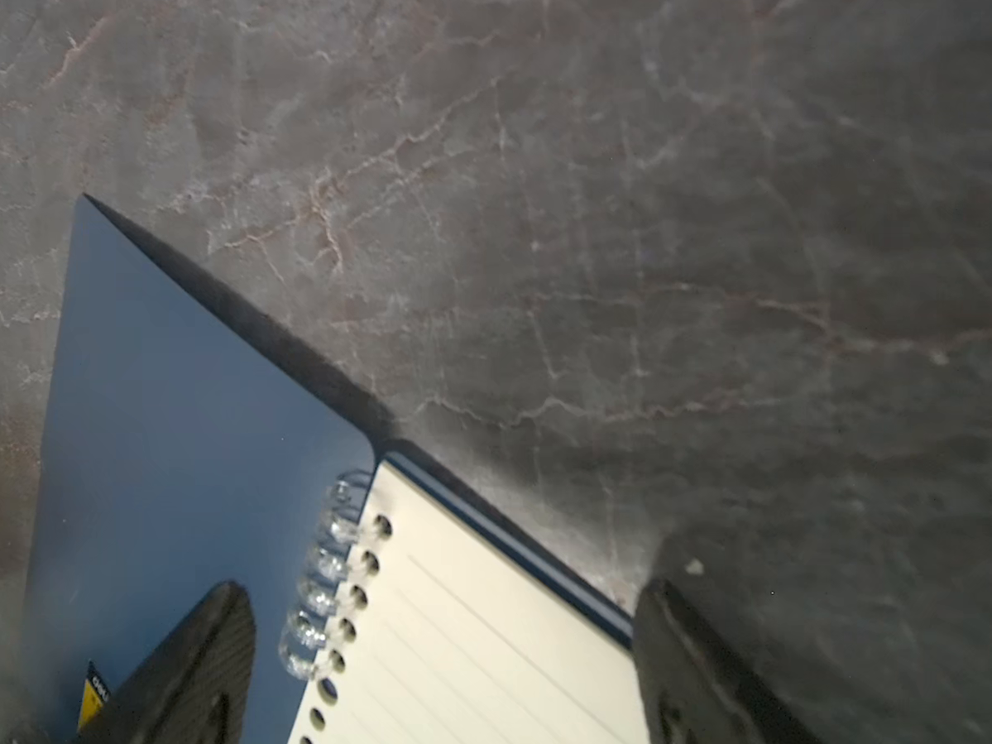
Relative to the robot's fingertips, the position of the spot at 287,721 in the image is lower.
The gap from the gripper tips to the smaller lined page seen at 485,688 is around 3.5 cm.
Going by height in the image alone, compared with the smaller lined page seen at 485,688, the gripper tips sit higher.
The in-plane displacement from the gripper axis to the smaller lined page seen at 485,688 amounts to 0.8 cm right and 3.3 cm down.
